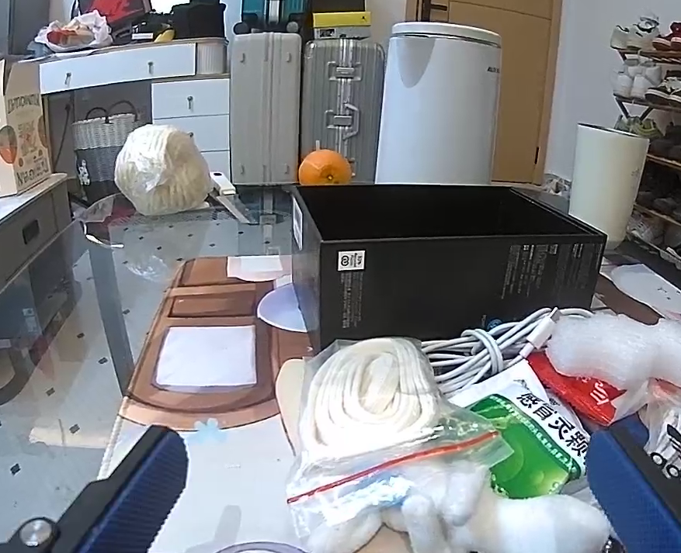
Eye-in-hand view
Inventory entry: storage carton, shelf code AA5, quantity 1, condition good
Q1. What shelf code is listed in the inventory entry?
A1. AA5

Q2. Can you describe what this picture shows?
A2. A gripper's view of a cluttered glass table with an open black box, a bag of white cord, a coiled cable and packets, with suitcases and a shoe rack in the room behind.

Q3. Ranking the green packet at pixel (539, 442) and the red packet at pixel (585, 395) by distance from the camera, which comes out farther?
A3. The red packet.

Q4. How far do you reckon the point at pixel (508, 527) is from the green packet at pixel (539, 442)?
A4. 4.8 cm.

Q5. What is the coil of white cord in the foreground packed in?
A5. A clear plastic zip bag

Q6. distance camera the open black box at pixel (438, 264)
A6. 23.7 cm.

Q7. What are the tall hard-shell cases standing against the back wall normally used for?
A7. They are normally used for carrying clothes and belongings when travelling.

